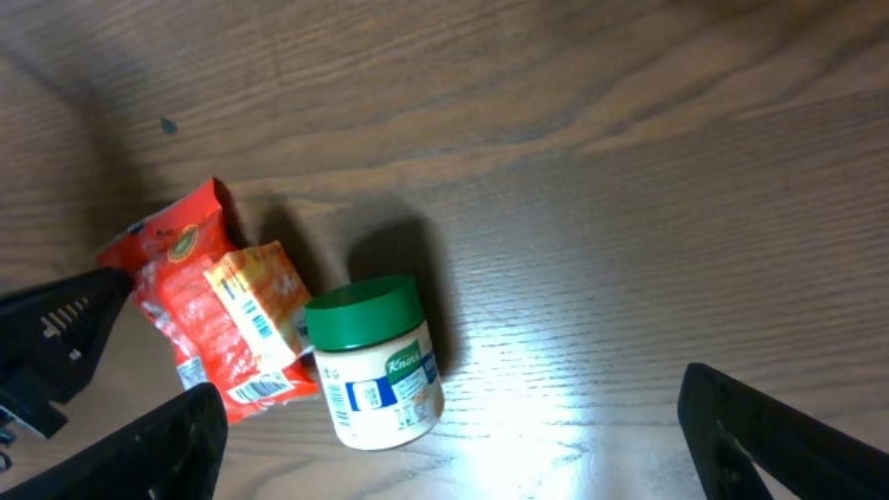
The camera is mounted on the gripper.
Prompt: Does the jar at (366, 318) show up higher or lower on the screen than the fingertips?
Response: The jar at (366, 318) is higher in the picture.

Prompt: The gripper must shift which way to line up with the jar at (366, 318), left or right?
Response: The jar at (366, 318)? left.

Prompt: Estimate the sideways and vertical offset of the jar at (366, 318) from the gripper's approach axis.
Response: You'd move 0.039 m to the left and 0.058 m down.

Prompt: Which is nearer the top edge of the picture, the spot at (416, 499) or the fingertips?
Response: The fingertips are nearer the top of the picture than the spot at (416, 499).

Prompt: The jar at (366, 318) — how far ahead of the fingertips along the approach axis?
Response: The jar at (366, 318): 0.123 m.

